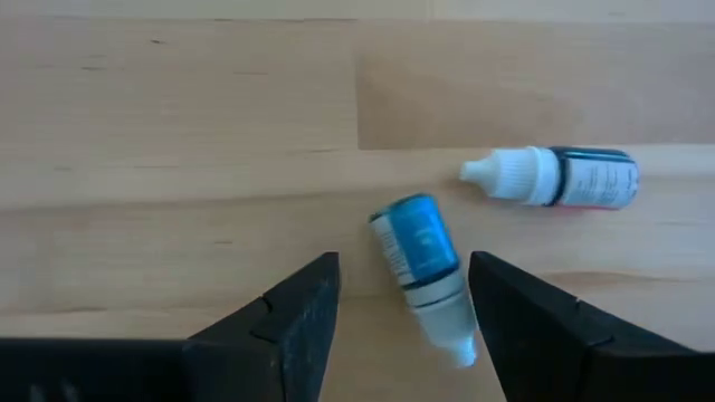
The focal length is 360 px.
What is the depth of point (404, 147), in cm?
12.3
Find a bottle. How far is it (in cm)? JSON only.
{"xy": [556, 176], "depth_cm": 11.0}
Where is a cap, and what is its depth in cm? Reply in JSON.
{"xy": [517, 174], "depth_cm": 11.4}
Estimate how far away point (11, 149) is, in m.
0.111
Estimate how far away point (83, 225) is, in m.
0.110
